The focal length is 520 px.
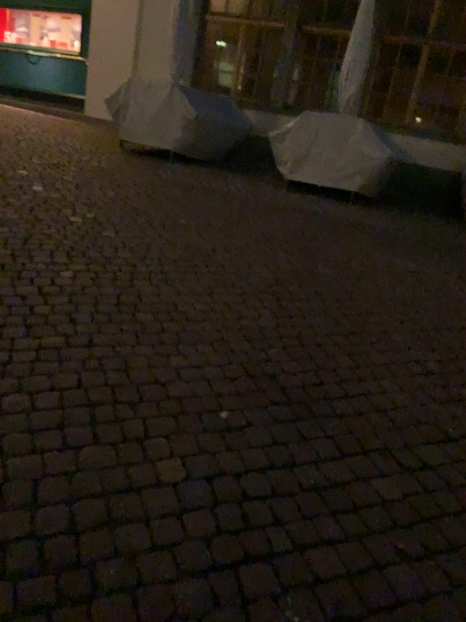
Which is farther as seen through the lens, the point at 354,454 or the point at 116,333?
the point at 116,333

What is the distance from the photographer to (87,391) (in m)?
2.06

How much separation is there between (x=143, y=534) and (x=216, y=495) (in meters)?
0.28

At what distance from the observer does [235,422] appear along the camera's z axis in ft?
6.70

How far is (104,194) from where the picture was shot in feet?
14.7

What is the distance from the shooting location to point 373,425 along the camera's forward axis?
2.17m

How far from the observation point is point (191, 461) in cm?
180

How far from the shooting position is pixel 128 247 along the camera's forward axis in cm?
356

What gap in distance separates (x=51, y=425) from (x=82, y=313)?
2.90ft

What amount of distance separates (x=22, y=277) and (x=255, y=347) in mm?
1390

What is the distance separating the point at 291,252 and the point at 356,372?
1714 millimetres

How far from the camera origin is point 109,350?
236cm

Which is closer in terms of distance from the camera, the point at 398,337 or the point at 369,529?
the point at 369,529

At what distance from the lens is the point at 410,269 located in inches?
164

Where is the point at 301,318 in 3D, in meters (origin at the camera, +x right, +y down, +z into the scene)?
(0.39, 0.08, 2.96)

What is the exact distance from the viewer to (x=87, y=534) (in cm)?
146

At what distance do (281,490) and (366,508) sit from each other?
284mm

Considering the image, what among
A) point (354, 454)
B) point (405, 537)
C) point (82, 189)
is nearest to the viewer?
point (405, 537)

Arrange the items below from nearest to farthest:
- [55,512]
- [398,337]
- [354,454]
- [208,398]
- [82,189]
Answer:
[55,512] < [354,454] < [208,398] < [398,337] < [82,189]

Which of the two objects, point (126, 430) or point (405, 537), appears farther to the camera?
point (126, 430)

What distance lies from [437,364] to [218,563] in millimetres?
1739

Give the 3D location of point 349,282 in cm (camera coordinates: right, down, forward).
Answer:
(83, -16, 368)

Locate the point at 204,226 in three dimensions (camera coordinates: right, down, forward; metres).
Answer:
(-0.23, -0.65, 4.30)
